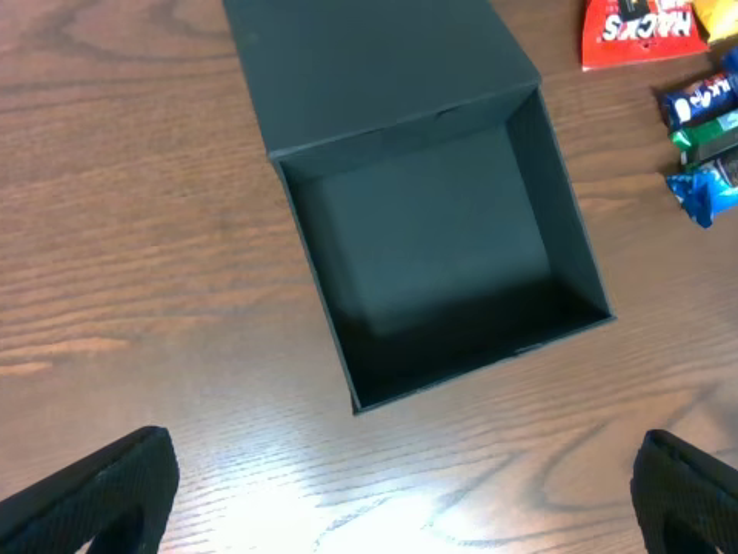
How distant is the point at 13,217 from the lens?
0.405 metres

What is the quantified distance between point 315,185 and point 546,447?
0.298 metres

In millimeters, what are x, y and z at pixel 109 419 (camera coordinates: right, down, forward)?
(-204, 112, 405)

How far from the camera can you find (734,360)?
0.434 metres

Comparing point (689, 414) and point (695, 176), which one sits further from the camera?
point (689, 414)

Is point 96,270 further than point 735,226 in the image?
No

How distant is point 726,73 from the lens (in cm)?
41.9

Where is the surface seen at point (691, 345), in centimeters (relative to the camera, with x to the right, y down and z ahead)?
(29.3, 6.2, 43.2)

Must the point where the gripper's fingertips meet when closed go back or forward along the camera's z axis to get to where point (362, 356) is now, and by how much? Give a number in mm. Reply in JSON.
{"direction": "forward", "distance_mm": 320}

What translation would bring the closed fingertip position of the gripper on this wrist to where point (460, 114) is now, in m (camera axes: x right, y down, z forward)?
(0.064, -0.156, 0.276)

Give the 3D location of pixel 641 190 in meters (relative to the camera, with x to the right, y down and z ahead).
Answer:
(0.246, -0.078, 0.433)

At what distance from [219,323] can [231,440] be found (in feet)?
0.311

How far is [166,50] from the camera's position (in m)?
0.415

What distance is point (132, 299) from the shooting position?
40.8cm

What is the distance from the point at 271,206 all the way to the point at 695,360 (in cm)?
40.0

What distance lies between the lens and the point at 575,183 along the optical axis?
43.1 cm

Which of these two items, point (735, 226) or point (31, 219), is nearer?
point (31, 219)

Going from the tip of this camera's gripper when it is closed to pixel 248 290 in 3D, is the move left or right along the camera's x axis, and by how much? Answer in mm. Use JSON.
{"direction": "left", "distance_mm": 102}

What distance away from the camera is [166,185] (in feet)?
1.352

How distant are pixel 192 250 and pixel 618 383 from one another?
38.2cm

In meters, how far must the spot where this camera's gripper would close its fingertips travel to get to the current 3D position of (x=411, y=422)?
0.336

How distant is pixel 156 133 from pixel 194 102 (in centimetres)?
4.0

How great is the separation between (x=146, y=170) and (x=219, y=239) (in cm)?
7.9

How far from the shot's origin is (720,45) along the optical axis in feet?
1.447

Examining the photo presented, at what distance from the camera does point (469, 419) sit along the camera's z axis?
42.1 cm
